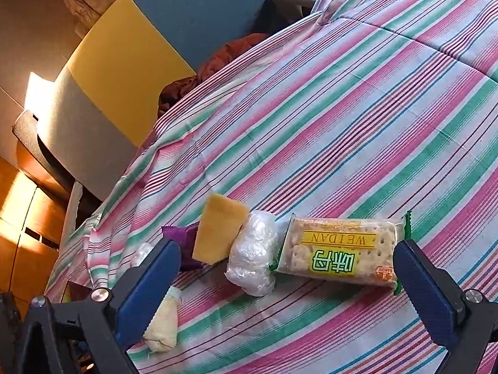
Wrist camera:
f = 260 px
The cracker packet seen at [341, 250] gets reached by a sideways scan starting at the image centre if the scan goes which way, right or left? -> right
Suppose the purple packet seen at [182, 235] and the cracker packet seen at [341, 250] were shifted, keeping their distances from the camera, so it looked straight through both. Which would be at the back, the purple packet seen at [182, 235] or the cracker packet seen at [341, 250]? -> the purple packet
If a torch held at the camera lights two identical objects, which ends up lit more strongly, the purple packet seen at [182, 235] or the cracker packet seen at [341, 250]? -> the cracker packet
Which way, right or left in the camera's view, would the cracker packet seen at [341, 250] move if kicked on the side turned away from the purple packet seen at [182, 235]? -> left
